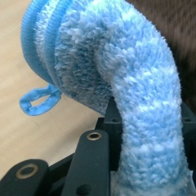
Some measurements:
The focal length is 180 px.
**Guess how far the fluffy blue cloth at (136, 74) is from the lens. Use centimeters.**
7.1 centimeters

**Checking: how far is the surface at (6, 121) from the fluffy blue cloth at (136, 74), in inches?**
7.9 inches

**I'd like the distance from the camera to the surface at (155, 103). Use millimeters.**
69 millimeters

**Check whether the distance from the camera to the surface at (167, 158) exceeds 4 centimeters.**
Yes

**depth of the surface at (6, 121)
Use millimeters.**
225 millimeters

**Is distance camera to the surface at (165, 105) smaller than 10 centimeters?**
Yes

